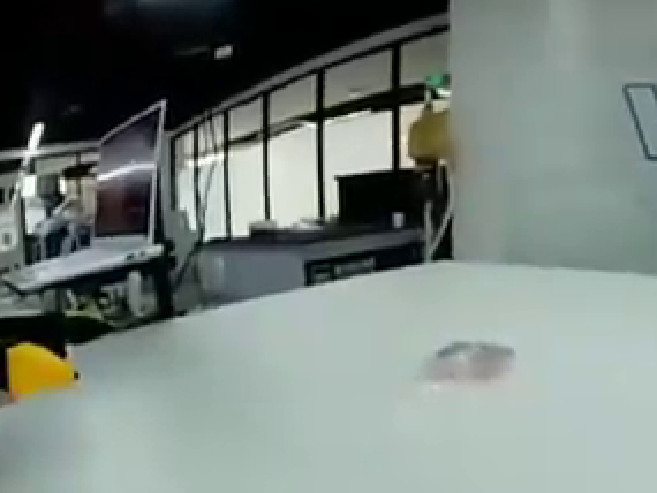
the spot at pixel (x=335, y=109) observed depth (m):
4.64
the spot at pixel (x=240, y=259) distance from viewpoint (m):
2.74
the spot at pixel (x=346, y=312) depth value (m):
0.82
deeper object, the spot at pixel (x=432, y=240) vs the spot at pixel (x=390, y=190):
spot at pixel (x=390, y=190)
